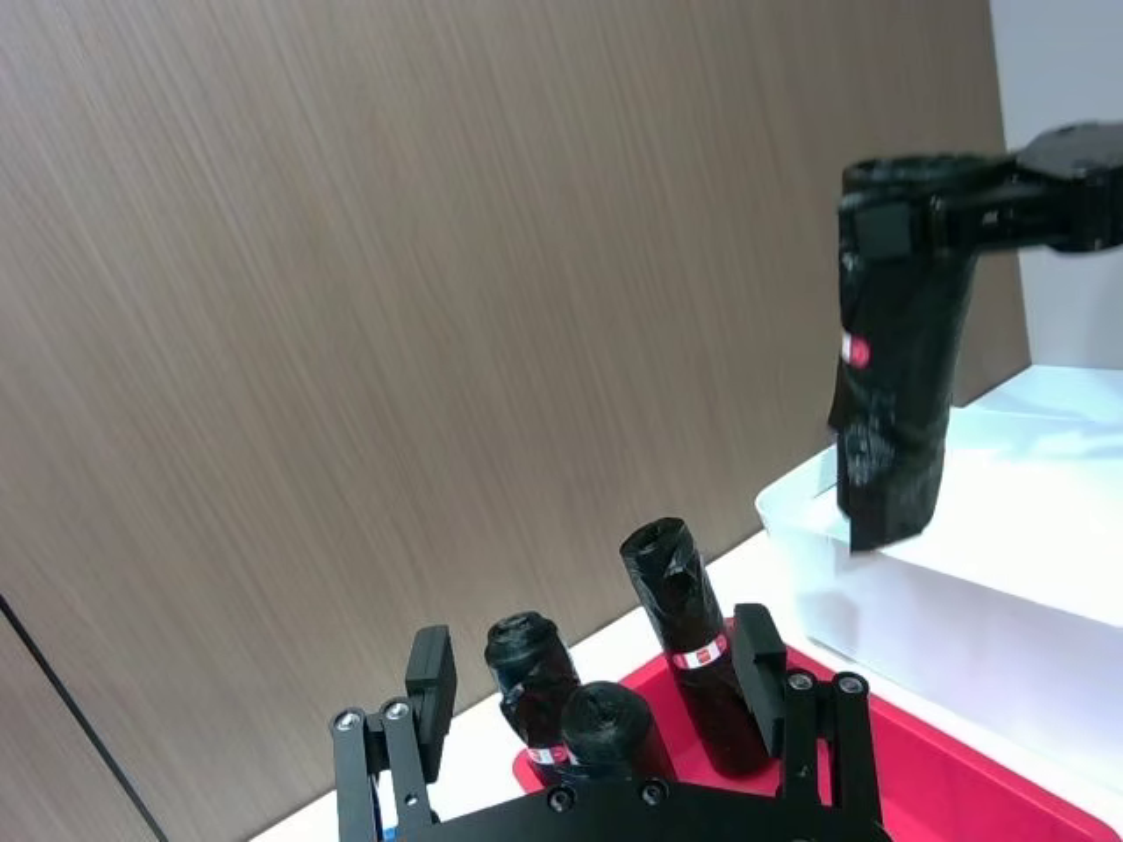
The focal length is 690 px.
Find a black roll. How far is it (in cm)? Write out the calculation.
Position in the image: (660, 556)
Opposite edges: (648, 525), (745, 773)
Span in pixels = sqrt((745 - 648)**2 + (773 - 525)**2) = 266 px
Physical span ~ 16.2 cm
Depth = focal length * physical span / span in pixels = 690 * 16.2 / 266 = 42.0 cm
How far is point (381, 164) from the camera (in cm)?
49.3
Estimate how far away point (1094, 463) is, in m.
0.469
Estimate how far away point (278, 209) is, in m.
0.468
